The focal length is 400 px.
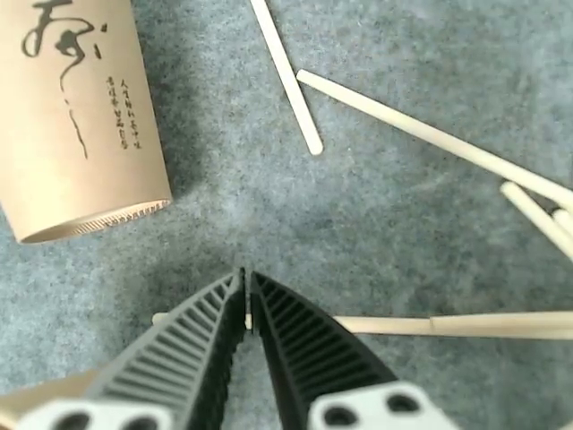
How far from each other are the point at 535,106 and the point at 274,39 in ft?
0.319

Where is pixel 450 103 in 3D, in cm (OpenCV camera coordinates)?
(6.0, -4.0, 14.6)

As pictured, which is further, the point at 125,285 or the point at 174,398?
the point at 125,285

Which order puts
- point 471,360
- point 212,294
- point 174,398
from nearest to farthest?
1. point 174,398
2. point 212,294
3. point 471,360

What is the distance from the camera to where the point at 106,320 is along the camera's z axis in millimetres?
158

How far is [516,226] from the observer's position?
0.141m

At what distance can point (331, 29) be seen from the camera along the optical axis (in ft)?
0.506

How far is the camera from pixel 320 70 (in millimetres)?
154

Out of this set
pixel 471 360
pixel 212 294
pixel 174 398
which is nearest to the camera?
pixel 174 398

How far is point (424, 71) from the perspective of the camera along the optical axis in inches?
5.84

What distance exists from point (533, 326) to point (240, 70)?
5.48 inches

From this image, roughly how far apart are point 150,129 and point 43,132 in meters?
0.031

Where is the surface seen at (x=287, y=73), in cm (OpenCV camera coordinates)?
(0.1, -5.4, 15.3)

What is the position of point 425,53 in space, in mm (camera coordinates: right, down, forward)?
(52, -59, 149)

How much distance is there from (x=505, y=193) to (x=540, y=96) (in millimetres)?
37

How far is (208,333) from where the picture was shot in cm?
9.9

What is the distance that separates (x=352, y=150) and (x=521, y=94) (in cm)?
6.2

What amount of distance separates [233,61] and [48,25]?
65 millimetres

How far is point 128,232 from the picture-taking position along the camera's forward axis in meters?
0.160

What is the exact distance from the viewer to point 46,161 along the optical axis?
0.368 feet

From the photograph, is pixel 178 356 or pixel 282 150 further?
pixel 282 150

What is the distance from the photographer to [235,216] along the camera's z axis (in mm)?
154

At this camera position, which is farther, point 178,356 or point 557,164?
point 557,164
